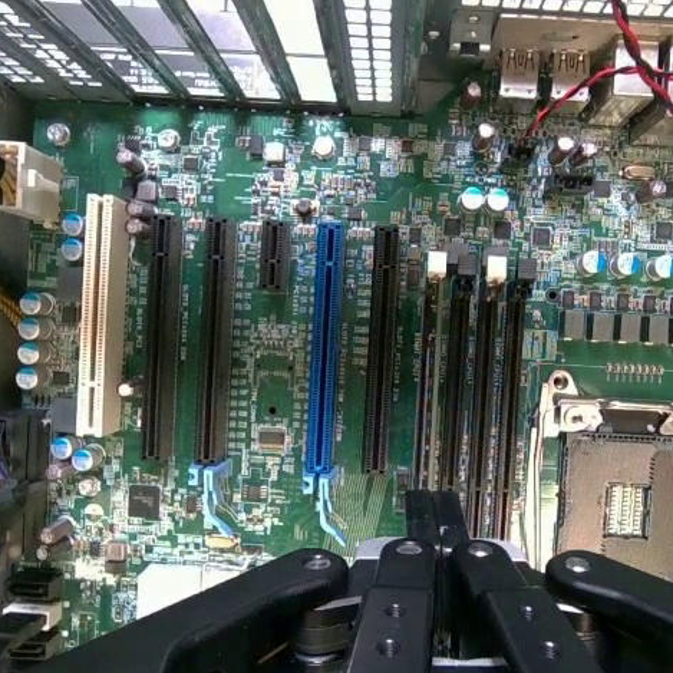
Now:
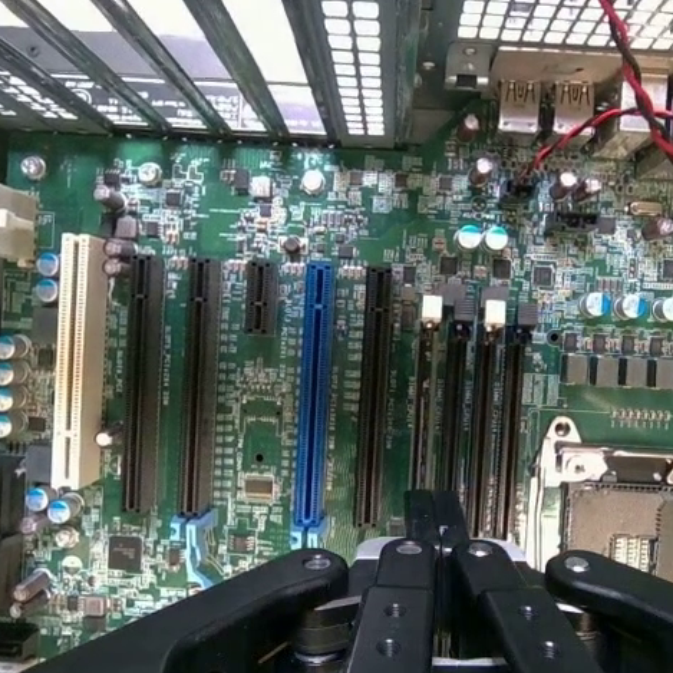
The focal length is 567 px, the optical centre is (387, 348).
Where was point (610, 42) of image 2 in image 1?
[604, 8]
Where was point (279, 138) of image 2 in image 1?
[291, 106]
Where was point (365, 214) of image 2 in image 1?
[373, 178]
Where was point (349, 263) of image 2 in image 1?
[358, 224]
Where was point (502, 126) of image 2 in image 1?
[504, 93]
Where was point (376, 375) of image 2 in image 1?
[384, 330]
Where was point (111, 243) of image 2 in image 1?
[133, 204]
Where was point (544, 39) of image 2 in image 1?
[543, 6]
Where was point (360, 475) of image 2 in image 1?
[369, 425]
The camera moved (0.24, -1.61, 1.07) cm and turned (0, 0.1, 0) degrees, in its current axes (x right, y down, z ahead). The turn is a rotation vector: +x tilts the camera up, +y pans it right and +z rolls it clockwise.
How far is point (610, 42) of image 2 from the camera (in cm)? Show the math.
Match in image 1: (604, 8)
Lens distortion: small
Corrected for the turn = (604, 8) rotated by (0, -0.1, 0) degrees = (603, 8)
Disparity in y = 8 − 42 = -34 px
Pixels from centre = 8 − 348 = -340 px
Depth = (focal length × move down − pixels from centre × move ahead) / disparity = (567 × (-1.61) − (-340) × 1.07) / (-34) = (-912.87 − (-363.8)) / (-34) = -549.07 / (-34) = 16.1 cm
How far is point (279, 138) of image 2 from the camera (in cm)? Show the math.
Match in image 1: (291, 106)
Lens distortion: small
Corrected for the turn = (291, 106) rotated by (0, -0.1, 0) degrees = (290, 106)
Disparity in y = 106 − 138 = -32 px
Pixels from centre = 106 − 348 = -242 px
Depth = (focal length × move down − pixels from centre × move ahead) / disparity = (567 × (-1.61) − (-242) × 1.07) / (-32) = (-912.87 − (-258.94)) / (-32) = -653.93 / (-32) = 20.4 cm
